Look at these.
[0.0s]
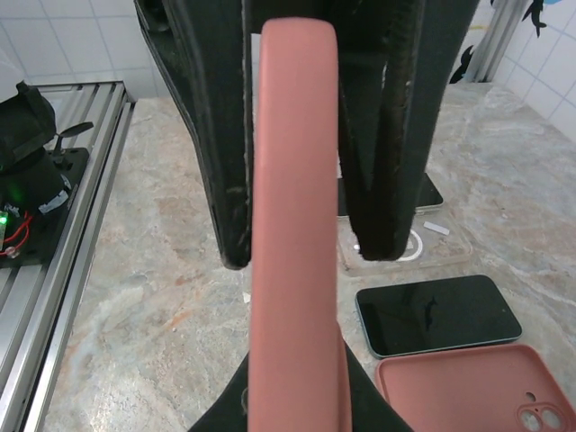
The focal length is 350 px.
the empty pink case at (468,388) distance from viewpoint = 29.3cm
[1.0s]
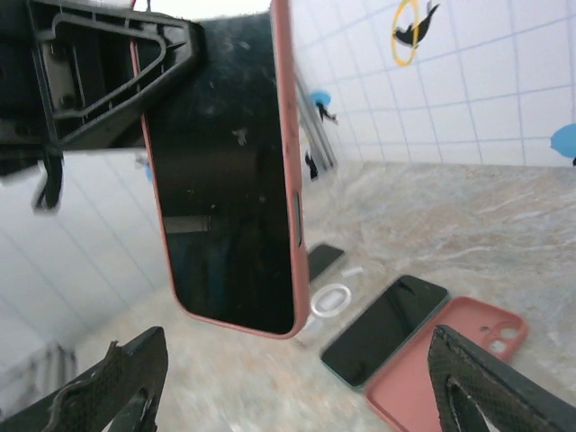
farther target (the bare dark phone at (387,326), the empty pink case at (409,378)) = the bare dark phone
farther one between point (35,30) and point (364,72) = point (364,72)
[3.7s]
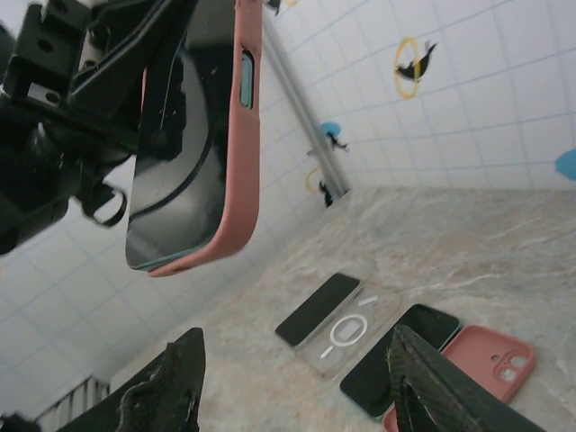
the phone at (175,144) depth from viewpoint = 12.3cm
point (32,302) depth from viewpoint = 66.2cm
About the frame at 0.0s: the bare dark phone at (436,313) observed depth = 33.6cm
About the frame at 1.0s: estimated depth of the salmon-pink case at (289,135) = 12.6cm
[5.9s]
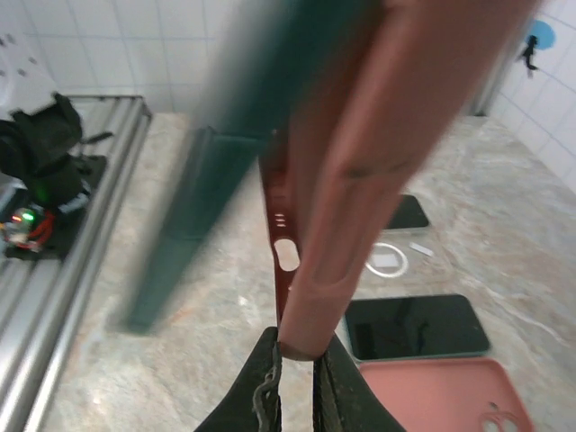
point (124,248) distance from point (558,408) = 48.4cm
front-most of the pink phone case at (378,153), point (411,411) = the pink phone case at (378,153)
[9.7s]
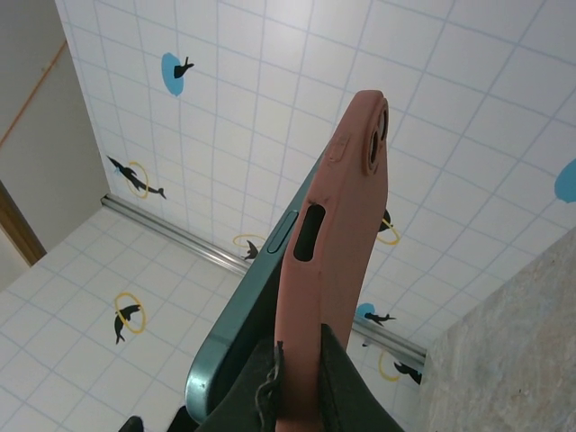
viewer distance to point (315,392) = 7.8cm
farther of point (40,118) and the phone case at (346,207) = point (40,118)
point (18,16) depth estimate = 156.7cm
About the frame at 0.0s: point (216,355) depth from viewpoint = 31.1cm
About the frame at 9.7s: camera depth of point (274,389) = 7.0cm
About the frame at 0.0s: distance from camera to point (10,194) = 37.9cm
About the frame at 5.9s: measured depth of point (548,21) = 62.9cm
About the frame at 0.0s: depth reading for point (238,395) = 6.0cm
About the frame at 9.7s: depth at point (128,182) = 92.4cm
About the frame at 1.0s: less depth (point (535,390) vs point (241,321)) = point (535,390)
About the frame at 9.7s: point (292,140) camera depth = 61.8cm
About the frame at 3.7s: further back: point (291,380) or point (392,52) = point (392,52)
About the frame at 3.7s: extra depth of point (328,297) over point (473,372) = 21.2cm
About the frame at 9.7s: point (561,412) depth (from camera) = 36.3cm
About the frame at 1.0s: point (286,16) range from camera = 12.2cm
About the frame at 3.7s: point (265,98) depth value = 86.6cm
